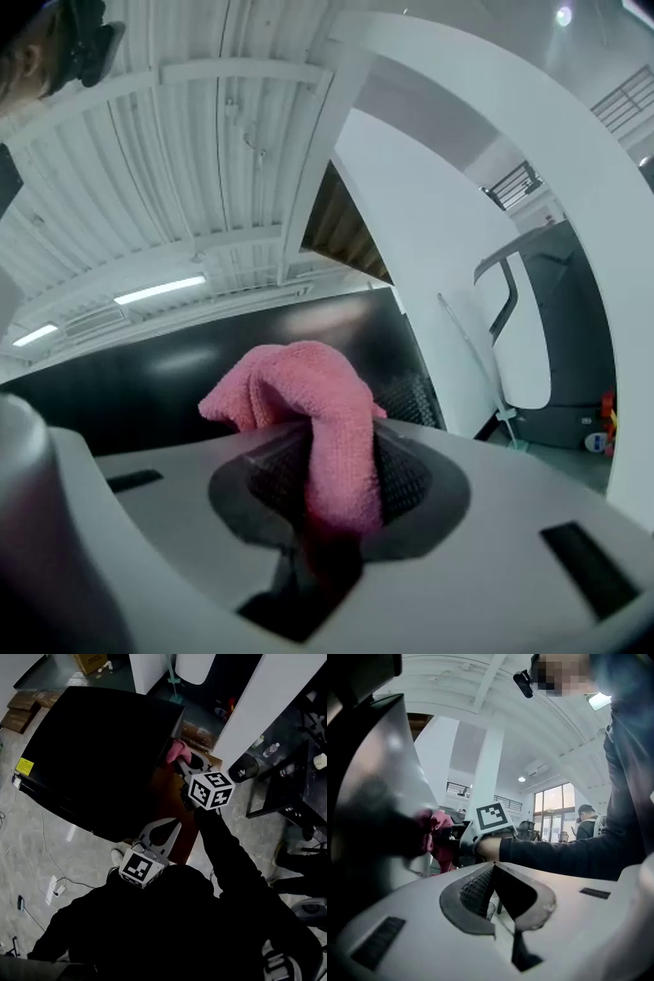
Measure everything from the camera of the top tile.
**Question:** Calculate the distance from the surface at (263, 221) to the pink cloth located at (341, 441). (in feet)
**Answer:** 8.3 feet

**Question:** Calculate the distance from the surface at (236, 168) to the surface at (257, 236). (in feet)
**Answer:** 2.8 feet

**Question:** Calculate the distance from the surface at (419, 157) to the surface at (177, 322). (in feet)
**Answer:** 14.1 feet

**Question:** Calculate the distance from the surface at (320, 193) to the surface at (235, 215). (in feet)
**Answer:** 3.1 feet

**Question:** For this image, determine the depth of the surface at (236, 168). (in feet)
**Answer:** 4.3 feet

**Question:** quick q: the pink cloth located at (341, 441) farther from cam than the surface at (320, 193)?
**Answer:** No

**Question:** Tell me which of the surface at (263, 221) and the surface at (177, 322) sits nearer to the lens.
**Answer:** The surface at (263, 221)

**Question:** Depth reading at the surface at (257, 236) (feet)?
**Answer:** 7.0 feet

